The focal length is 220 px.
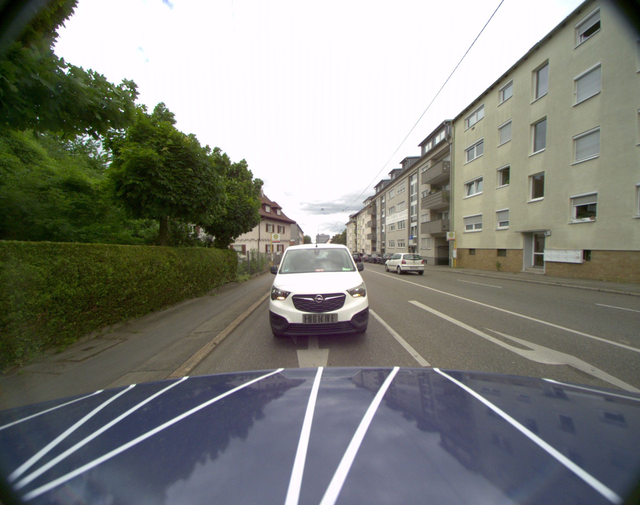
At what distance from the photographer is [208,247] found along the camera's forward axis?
10.5m

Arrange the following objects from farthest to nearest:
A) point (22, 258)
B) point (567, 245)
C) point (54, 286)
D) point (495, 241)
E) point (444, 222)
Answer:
point (444, 222)
point (495, 241)
point (567, 245)
point (54, 286)
point (22, 258)

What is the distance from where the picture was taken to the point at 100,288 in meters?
3.82

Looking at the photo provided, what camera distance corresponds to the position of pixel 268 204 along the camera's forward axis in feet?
103

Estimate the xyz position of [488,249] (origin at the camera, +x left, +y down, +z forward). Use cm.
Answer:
(-1244, -42, 1669)

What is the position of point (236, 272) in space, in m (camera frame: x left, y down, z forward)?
(4.08, 0.86, 10.88)

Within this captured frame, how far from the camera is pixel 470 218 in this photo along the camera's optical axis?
18835 mm

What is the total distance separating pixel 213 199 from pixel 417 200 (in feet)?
90.4

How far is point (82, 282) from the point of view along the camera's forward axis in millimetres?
3555

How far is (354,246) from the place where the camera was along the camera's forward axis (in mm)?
72949

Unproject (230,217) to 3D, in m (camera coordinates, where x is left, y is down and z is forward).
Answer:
(3.73, -1.56, 9.28)

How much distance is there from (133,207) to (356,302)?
546 centimetres

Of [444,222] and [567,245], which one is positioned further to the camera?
[444,222]

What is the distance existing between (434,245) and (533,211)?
11.2 m

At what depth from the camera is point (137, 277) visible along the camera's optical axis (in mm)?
4615

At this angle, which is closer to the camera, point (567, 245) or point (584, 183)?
point (584, 183)

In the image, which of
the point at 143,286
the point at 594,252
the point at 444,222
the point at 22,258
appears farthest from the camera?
the point at 444,222

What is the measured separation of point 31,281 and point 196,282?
4.05 m

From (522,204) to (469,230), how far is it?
6.83m

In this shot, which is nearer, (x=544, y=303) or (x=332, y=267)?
(x=332, y=267)

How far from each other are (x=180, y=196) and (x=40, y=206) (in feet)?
22.4

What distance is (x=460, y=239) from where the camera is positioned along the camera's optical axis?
19971mm

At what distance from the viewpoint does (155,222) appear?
5483 millimetres
